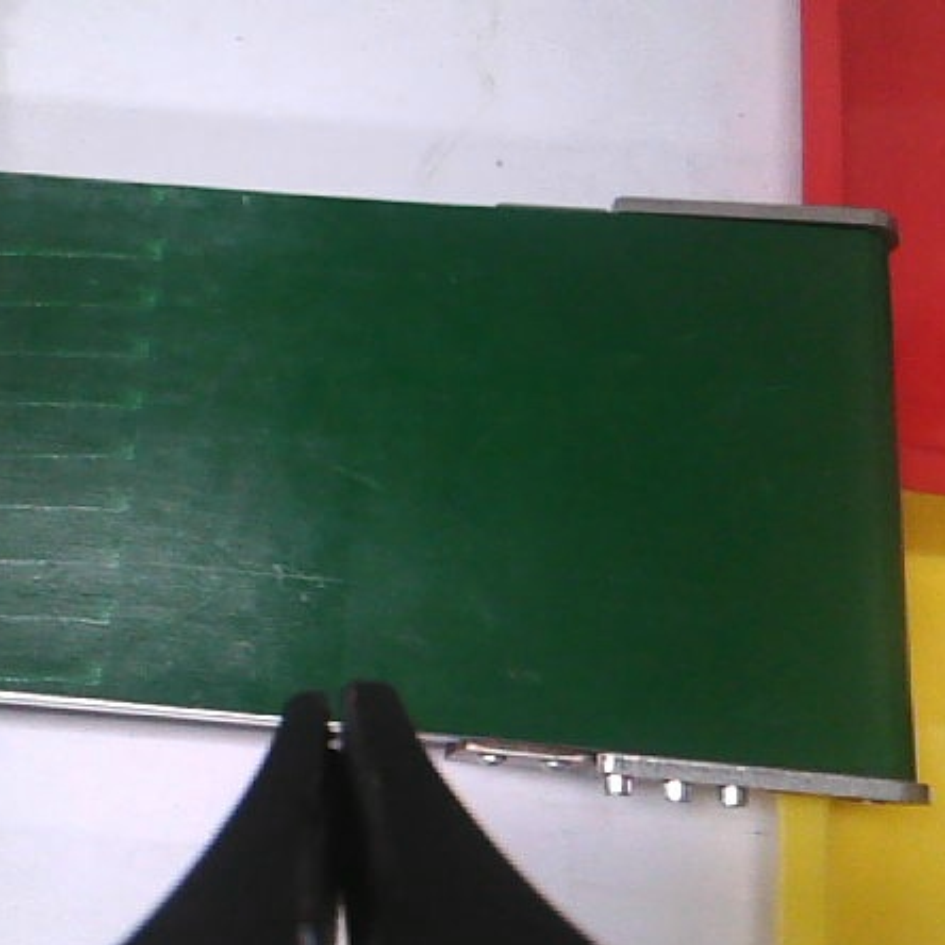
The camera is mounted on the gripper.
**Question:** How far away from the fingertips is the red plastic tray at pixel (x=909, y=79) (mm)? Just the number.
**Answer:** 382

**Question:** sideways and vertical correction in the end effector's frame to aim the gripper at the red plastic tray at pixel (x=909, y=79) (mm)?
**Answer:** right 204 / up 74

